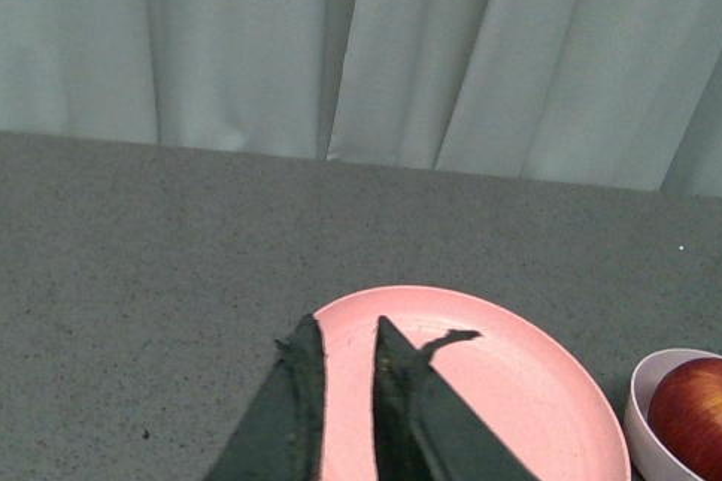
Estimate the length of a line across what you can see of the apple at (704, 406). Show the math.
Real span ≈ 7.2 cm
Edges: (704, 357), (704, 478)
Span in the image = 478 - 357 = 121 px
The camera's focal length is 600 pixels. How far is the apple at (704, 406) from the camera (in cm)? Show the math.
Depth = focal length · real span / span in the image = 600 · 7.2 / 121 = 35.7 cm
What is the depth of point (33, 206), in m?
0.583
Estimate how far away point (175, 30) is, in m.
0.621
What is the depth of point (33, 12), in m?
0.616
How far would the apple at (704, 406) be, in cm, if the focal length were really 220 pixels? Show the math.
Depth = focal length · real span / span in the image = 220 · 7.2 / 121 = 13.1 cm
